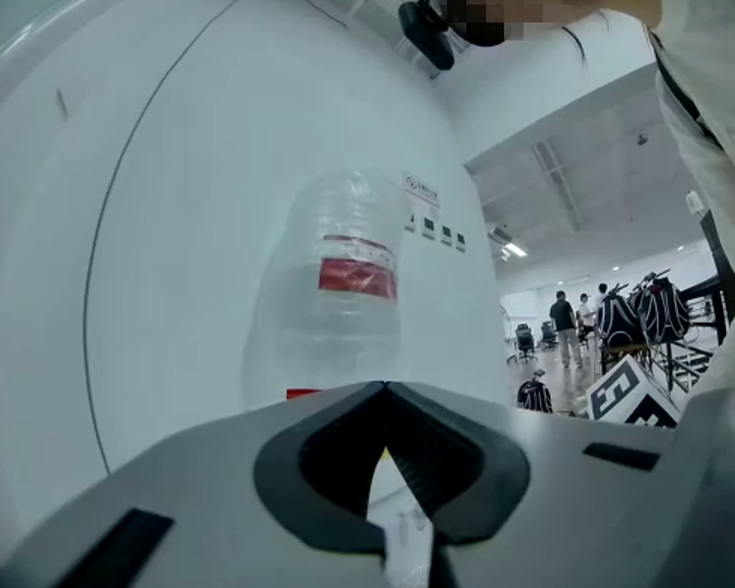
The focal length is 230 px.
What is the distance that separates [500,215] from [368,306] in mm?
5217

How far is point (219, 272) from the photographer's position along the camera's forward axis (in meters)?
0.481

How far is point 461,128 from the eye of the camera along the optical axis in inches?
60.99

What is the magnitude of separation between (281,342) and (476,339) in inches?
40.01

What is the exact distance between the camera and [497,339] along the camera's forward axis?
1269 millimetres

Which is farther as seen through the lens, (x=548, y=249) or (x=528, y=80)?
(x=548, y=249)

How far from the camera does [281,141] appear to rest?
61.4 centimetres

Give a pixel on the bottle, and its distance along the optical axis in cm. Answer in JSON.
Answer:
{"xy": [339, 290], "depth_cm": 38.2}

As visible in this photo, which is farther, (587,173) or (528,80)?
(587,173)

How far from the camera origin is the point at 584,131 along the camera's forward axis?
6.232ft

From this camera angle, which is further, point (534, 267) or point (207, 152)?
point (534, 267)

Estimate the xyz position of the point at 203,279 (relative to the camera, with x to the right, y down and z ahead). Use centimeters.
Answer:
(-37.0, -2.5, 45.7)

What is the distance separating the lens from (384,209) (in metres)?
0.470

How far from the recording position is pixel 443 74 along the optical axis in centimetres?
171.2

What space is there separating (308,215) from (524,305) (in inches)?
287.77

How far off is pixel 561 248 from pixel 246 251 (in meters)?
6.972

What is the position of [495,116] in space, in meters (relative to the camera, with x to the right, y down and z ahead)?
(0.963, -1.354, 1.249)

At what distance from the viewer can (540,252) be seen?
514.4 centimetres
